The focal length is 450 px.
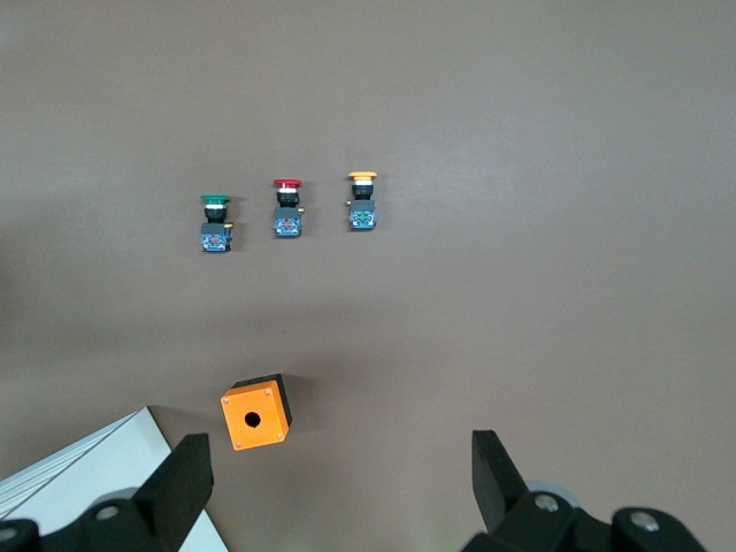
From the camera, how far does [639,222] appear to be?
62.8 cm

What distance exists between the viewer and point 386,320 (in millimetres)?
650

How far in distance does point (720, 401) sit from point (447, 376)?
40.8 centimetres

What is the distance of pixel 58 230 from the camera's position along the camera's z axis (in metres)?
0.641

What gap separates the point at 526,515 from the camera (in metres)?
0.101

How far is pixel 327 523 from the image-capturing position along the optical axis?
68.8 centimetres

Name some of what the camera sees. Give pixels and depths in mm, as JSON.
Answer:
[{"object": "yellow button", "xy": [362, 201], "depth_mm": 605}]

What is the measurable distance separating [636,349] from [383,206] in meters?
0.426

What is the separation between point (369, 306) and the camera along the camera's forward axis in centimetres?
64.8

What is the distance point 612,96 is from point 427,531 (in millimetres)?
696

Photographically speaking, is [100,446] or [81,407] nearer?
[100,446]

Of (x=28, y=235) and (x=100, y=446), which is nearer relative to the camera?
(x=100, y=446)

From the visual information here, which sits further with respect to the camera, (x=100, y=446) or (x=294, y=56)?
(x=294, y=56)

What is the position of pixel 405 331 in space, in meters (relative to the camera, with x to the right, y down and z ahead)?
(0.051, 0.079, 0.652)

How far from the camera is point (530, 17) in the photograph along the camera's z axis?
0.598 m

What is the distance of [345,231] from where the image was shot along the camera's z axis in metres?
0.637

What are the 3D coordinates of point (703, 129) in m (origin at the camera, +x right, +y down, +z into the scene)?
(0.462, -0.206, 0.611)

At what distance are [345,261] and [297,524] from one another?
41.9cm
